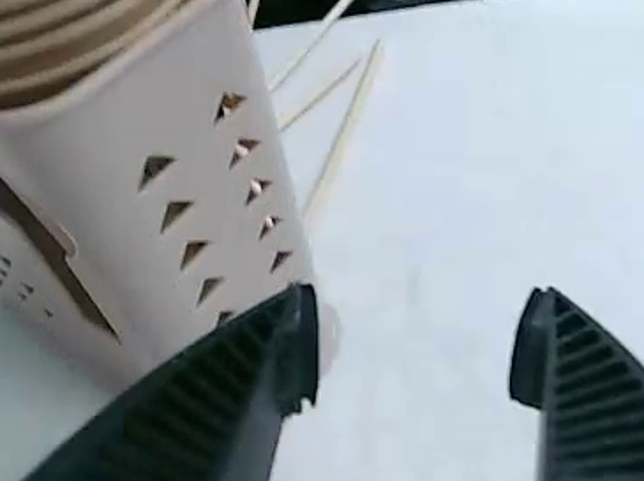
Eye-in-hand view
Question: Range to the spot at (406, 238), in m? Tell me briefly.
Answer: From the lens, the spot at (406, 238) is about 0.344 metres away.

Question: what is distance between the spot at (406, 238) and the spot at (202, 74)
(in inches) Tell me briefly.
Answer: Taking depth into account, the spot at (406, 238) and the spot at (202, 74) are 6.8 inches apart.

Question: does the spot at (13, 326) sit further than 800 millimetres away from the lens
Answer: nope

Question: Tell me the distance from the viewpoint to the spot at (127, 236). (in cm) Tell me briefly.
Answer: The distance from the camera to the spot at (127, 236) is 19.8 centimetres.

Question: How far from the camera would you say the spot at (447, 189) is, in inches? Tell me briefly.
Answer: The distance from the camera to the spot at (447, 189) is 14.3 inches.

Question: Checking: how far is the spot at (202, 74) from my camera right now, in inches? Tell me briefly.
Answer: In camera coordinates, the spot at (202, 74) has a depth of 7.4 inches.

